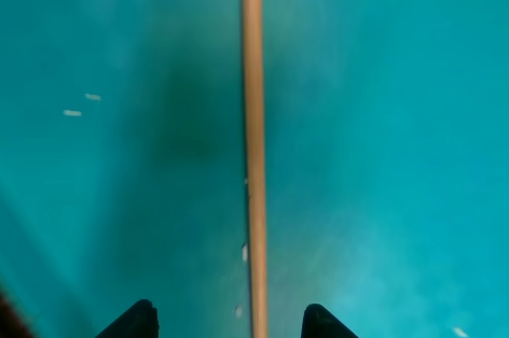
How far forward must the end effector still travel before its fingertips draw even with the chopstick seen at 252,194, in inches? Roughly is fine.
about 2 in
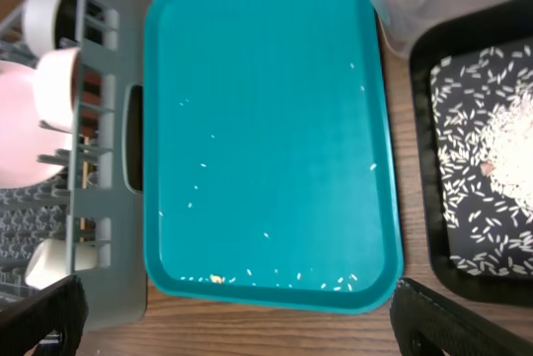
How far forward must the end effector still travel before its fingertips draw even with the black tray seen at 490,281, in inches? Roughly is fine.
about 4 in
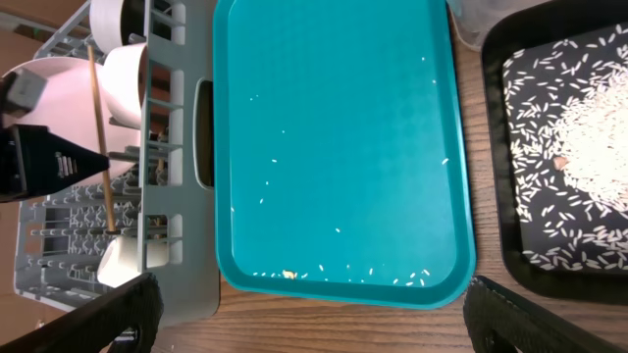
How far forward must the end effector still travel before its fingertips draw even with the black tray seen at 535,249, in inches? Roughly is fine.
about 4 in
